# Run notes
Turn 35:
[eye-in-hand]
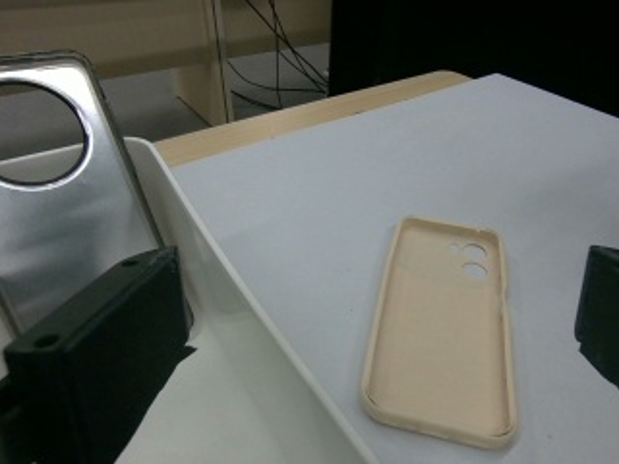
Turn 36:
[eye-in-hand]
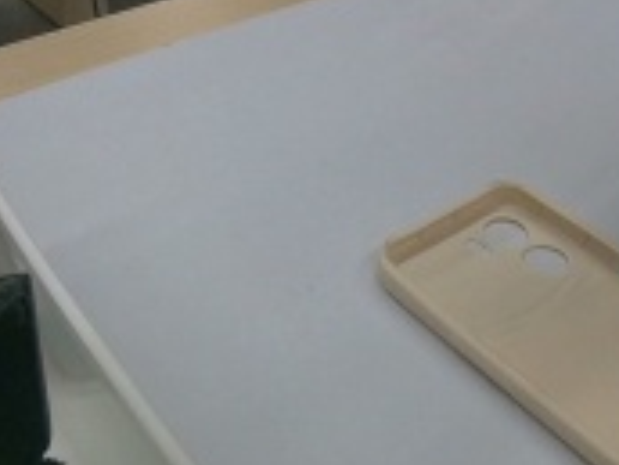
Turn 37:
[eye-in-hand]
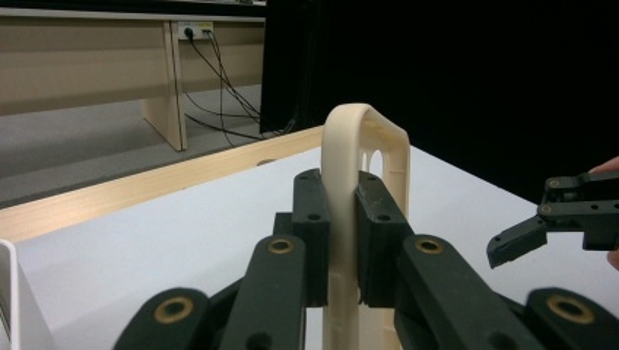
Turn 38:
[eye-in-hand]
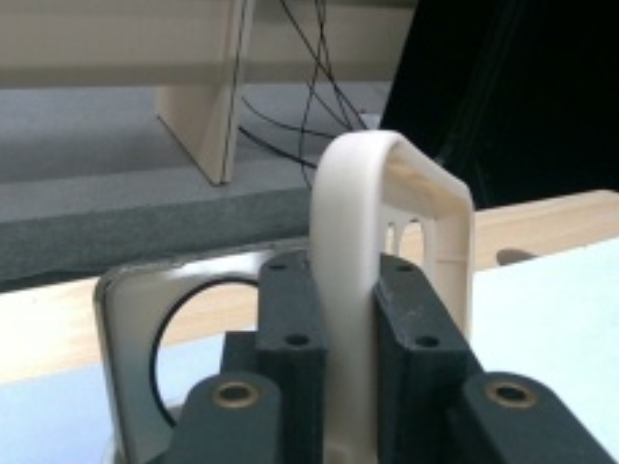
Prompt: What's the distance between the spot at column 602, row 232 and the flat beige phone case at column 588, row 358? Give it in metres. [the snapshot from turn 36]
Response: Straight line: 0.072m.

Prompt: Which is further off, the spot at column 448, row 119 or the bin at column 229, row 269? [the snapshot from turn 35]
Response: My answer is the spot at column 448, row 119.

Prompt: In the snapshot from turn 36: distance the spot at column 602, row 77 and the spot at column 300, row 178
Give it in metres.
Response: It's about 0.188m.

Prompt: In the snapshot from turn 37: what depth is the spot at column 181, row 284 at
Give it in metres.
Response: It's roughly 0.284m from the lens.

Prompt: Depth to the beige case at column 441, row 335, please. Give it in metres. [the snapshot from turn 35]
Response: It's 0.253m away.

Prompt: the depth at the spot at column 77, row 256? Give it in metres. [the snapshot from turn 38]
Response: 1.441m or so.

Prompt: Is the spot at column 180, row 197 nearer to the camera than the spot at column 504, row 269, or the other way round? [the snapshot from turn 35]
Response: The spot at column 180, row 197 sits closer.

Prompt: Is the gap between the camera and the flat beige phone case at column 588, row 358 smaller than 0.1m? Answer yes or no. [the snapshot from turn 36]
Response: no

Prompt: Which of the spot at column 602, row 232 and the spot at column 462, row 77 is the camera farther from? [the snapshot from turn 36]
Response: The farther one is the spot at column 462, row 77.

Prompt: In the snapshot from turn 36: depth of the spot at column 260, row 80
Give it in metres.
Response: Around 0.415m.

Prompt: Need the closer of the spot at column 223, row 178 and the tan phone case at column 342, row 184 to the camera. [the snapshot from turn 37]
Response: The tan phone case at column 342, row 184 is nearer.

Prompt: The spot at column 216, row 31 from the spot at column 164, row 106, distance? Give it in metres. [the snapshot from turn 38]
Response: About 0.595m apart.

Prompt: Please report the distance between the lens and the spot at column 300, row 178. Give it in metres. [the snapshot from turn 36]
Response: Looks like 0.348m.

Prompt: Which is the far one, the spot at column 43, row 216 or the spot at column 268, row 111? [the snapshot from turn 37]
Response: The spot at column 268, row 111 is further away.

